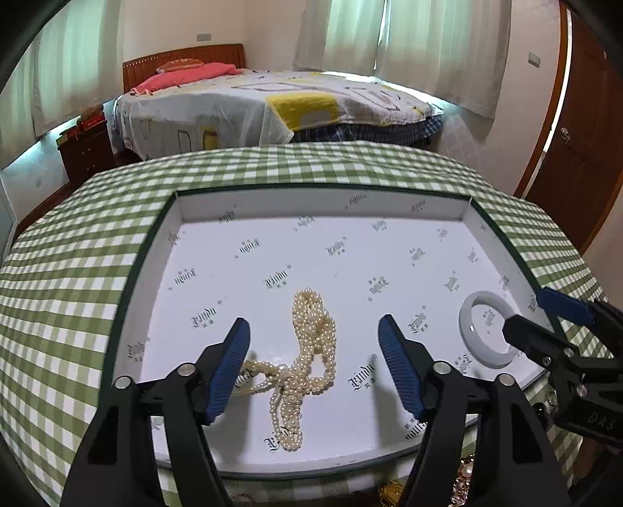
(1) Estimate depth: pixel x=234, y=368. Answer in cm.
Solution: Depth: 9.1 centimeters.
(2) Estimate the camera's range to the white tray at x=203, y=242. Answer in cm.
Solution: I'd estimate 19.4 centimeters.
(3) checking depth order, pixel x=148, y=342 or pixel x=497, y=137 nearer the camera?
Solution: Pixel x=148, y=342, I think.
